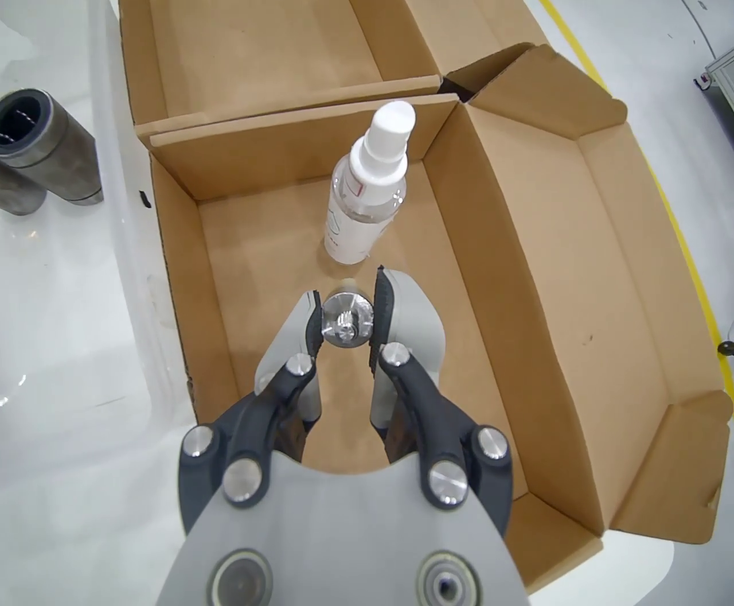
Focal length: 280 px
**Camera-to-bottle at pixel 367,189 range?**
12.4 cm

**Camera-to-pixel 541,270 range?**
18.8 cm

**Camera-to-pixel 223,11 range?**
25.0 cm

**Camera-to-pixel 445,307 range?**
23.9 cm

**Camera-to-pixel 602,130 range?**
28.7 cm

